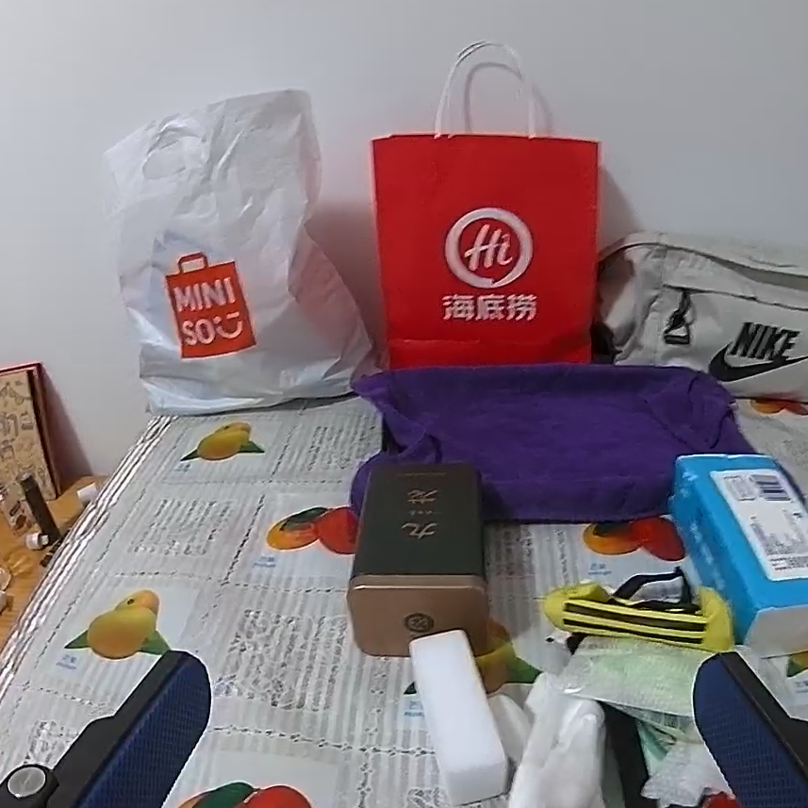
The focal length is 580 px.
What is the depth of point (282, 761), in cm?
28.5
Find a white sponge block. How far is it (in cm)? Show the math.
Position in the image: (459, 714)
Endpoints: (426, 726), (491, 708)
Span in the image = √((491 − 426)² + (726 − 708)²) = 67 px
Real span ≈ 3.2 cm
Depth = focal length × real span / span in the image = 580 × 3.2 / 67 = 27.7 cm
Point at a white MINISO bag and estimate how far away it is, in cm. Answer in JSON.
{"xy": [228, 271], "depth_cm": 47.4}
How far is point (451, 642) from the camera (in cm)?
29.3
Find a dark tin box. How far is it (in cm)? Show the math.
Position in the image: (421, 558)
Endpoints: (354, 561), (485, 553)
Span in the image = √((485 − 354)² + (561 − 553)²) = 131 px
Real span ≈ 7.6 cm
Depth = focal length × real span / span in the image = 580 × 7.6 / 131 = 33.6 cm
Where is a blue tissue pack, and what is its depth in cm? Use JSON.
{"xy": [761, 544], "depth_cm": 34.2}
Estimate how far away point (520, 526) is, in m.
0.45
